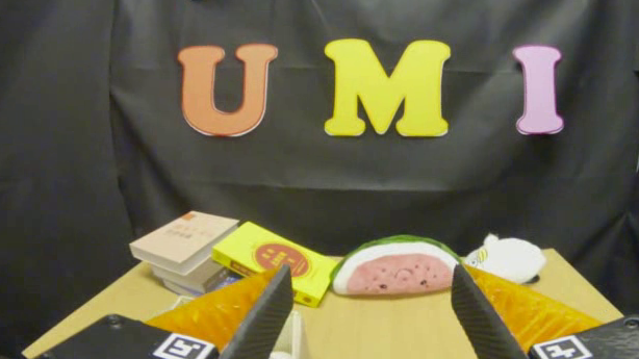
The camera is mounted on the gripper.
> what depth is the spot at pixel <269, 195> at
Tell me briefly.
Estimated at 102.2 centimeters.
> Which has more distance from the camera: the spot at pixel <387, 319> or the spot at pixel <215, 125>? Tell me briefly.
The spot at pixel <215, 125>, I'd say.
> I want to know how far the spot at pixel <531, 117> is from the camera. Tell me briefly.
Somewhere near 84.1 centimeters.
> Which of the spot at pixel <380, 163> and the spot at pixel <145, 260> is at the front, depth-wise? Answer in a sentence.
It looks like the spot at pixel <145, 260> is nearer.
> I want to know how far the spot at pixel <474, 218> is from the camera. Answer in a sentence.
It's 95.6 centimeters away.
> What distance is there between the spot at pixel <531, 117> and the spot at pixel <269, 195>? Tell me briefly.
Around 84.2 centimeters, point to point.
